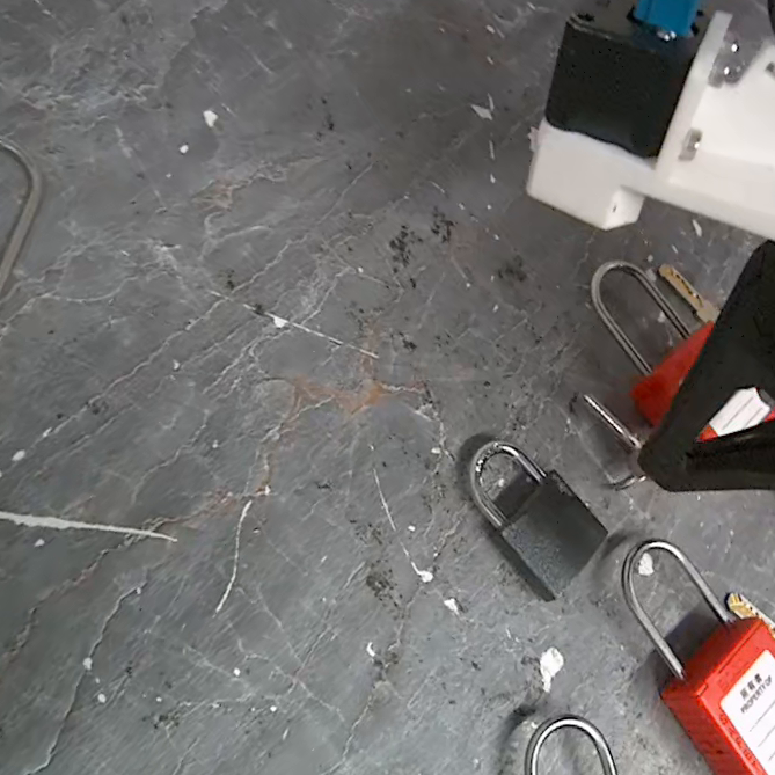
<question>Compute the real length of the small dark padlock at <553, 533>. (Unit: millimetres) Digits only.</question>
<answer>52</answer>
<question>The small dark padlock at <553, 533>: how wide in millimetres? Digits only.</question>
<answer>28</answer>
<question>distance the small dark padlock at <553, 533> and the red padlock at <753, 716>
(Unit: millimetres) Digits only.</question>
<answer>84</answer>
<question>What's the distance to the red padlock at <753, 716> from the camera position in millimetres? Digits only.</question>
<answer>252</answer>
